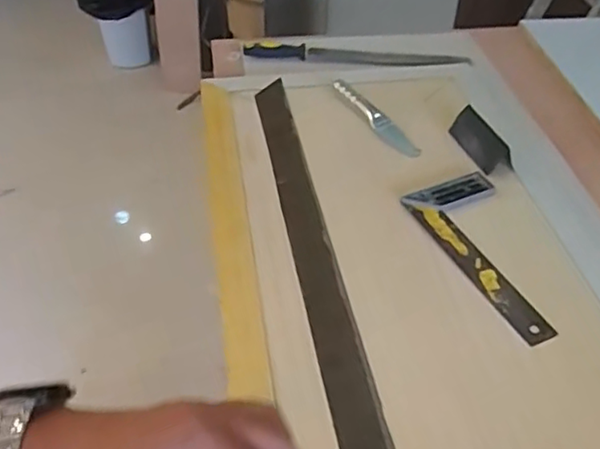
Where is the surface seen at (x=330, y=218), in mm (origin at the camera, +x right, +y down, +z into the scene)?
(39, -8, 788)

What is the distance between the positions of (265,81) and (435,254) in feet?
1.489

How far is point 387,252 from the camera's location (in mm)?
752

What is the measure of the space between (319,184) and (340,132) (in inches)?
5.28

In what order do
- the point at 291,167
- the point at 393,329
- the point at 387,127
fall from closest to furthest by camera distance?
the point at 393,329, the point at 291,167, the point at 387,127

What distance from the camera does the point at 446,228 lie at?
78.0 cm

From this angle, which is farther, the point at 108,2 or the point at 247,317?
the point at 108,2

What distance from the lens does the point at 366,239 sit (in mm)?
764

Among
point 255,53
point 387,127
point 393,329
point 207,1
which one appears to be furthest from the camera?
point 207,1

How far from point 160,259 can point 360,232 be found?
1745 millimetres

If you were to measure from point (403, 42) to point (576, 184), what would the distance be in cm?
47.0

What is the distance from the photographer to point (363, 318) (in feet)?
2.197

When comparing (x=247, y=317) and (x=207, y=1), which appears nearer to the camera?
(x=247, y=317)

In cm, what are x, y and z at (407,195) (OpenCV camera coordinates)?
(14.4, -3.9, 82.9)

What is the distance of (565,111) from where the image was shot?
994 mm

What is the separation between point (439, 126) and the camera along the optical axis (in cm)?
94.7

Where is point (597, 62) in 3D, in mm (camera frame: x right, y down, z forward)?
(575, -313, 1200)

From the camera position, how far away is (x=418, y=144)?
918 millimetres

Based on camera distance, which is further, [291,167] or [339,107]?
[339,107]

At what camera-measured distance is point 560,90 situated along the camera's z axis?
1015 mm

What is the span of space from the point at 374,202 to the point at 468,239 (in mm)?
127

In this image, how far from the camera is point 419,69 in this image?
1.094 meters

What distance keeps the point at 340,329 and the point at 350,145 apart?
339mm
